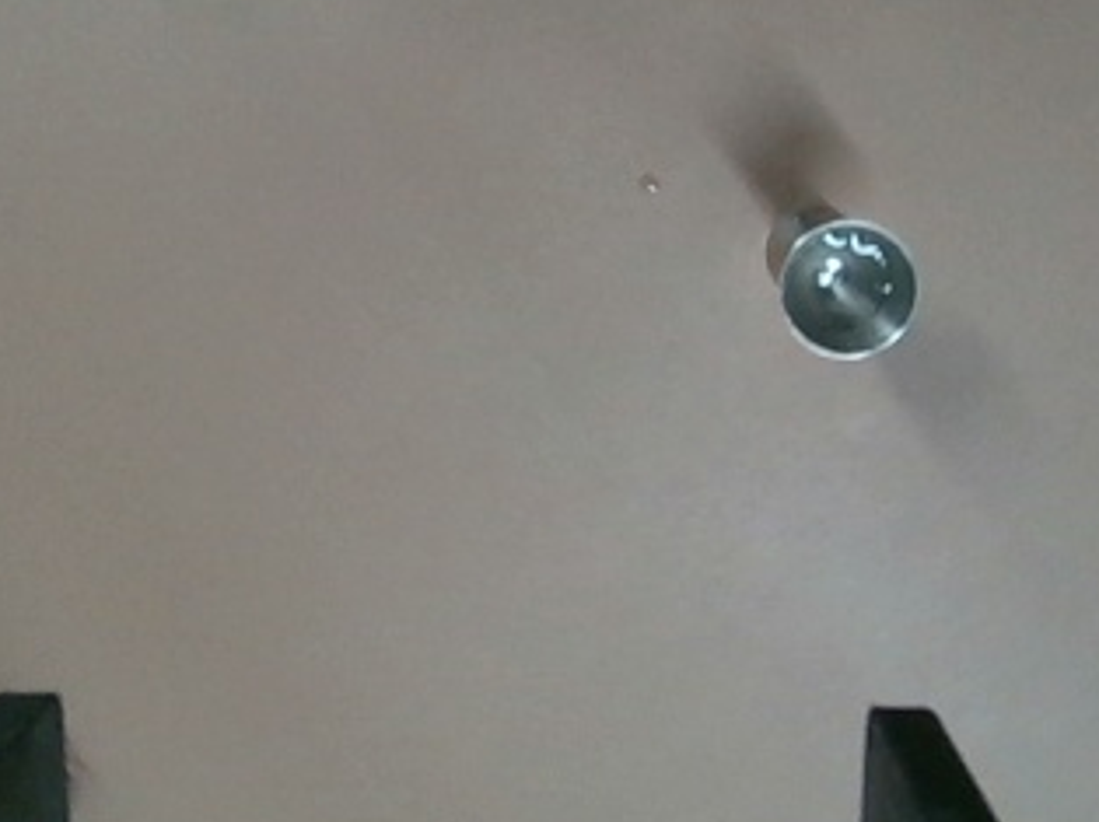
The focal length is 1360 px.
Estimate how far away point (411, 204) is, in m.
0.603
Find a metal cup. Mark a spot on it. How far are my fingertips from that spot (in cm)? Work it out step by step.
Where the fingertips would meet: pixel (464, 772), depth ≈ 16.4 cm
Metal cup: pixel (845, 278), depth ≈ 47.4 cm
Forward = object depth - fingertip depth = 47.4 - 16.4 = 31.0 cm
Right of the fingertips ≈ 11.3 cm
Down from the fingertips ≈ -5.6 cm
Straight-line distance = sqrt(forward^2 + right^2 + down^2) = sqrt(31.0^2 + 11.3^2 + (-5.6)^2) = 33.5 cm
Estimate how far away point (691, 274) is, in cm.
59.4
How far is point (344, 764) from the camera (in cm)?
63.8
